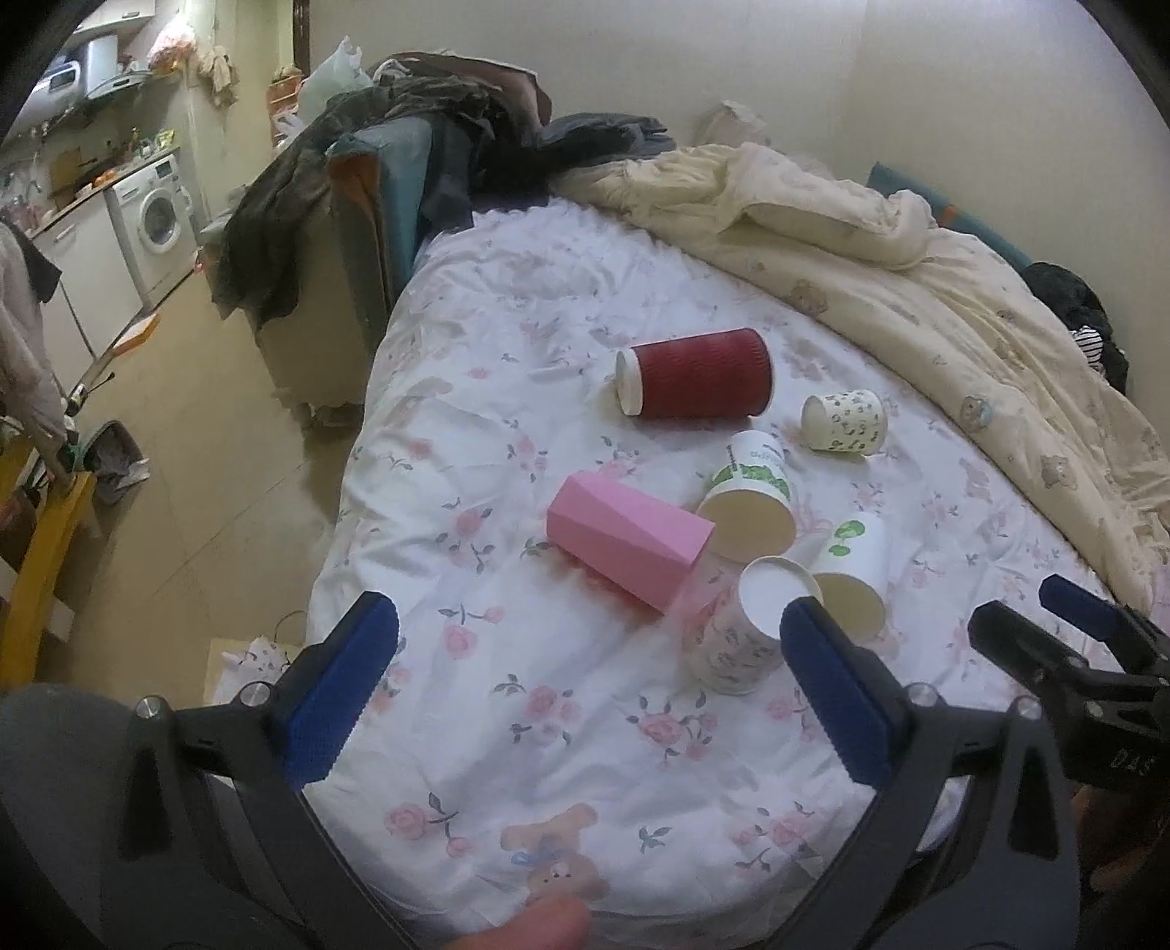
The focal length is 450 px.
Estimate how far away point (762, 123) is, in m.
1.19
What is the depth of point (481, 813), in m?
0.18
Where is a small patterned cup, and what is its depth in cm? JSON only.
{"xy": [840, 424], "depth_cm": 37.2}
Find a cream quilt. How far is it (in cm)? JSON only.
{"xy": [915, 255], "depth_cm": 59.1}
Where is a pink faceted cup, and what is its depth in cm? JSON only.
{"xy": [628, 537], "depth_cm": 25.9}
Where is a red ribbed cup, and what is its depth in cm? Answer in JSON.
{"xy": [694, 384], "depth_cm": 36.7}
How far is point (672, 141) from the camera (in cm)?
89.1
